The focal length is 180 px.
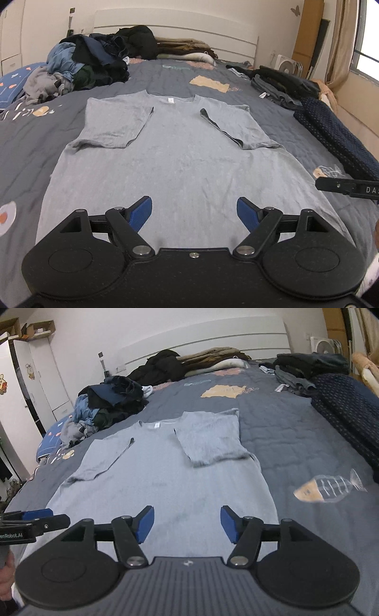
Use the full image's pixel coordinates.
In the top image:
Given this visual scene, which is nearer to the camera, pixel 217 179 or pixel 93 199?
pixel 93 199

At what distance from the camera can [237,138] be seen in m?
0.412

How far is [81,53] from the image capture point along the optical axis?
505mm

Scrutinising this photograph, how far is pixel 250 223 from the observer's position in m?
0.106

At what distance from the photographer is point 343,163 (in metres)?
0.418

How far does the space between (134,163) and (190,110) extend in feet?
0.888

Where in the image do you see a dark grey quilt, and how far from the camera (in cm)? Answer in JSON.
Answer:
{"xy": [279, 133], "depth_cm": 51.1}

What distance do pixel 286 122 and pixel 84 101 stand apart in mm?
715

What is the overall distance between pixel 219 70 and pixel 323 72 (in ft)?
3.854

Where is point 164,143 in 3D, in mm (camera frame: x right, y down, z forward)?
(-59, -27, 351)

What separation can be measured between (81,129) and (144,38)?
1.162 meters

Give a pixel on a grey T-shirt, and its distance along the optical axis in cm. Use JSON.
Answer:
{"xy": [175, 161], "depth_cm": 31.2}

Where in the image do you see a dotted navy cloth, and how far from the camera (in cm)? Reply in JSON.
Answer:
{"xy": [336, 135], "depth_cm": 46.6}

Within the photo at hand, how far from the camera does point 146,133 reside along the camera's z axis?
0.370 meters

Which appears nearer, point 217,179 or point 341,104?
point 217,179

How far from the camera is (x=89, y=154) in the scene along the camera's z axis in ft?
0.930

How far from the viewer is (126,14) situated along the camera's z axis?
1.188 metres

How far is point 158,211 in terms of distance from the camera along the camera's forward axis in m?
0.224

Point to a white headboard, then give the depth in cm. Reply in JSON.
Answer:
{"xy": [190, 26], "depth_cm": 138.5}

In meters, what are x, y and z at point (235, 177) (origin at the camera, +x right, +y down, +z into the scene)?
(0.073, 0.036, 0.303)

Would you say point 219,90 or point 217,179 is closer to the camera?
point 217,179
